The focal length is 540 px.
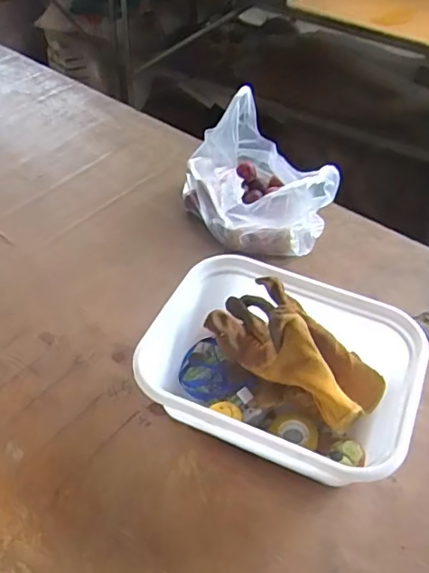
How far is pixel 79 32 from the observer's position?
2261 mm

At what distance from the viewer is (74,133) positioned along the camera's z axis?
1.070m

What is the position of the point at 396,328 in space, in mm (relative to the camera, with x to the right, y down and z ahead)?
(218, 51, 655)

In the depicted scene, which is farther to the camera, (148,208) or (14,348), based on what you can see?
(148,208)

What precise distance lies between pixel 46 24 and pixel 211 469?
2232mm

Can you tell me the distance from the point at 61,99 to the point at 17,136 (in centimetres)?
15.7

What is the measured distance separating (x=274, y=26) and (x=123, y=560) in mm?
2306

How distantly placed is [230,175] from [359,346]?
357mm

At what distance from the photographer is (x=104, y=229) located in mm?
889

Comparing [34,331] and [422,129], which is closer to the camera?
[34,331]

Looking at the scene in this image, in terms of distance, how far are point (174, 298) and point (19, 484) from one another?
273mm

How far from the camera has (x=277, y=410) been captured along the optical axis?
0.644 m

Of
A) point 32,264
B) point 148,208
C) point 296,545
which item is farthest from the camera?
point 148,208

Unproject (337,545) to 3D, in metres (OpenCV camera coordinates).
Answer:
(0.125, 0.264, 0.552)

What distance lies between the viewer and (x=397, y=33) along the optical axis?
1.472 m

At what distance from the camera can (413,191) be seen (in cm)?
194.2

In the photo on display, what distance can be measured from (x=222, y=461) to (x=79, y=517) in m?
0.167

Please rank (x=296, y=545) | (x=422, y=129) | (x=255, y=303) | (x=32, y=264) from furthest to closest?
(x=422, y=129) → (x=32, y=264) → (x=255, y=303) → (x=296, y=545)

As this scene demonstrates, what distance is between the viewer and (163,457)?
24.14 inches

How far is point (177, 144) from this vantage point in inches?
40.95

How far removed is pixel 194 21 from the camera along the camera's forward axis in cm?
224.4

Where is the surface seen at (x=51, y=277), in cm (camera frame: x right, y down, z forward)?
(-24.6, -1.3, 81.0)

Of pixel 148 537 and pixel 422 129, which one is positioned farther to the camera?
pixel 422 129
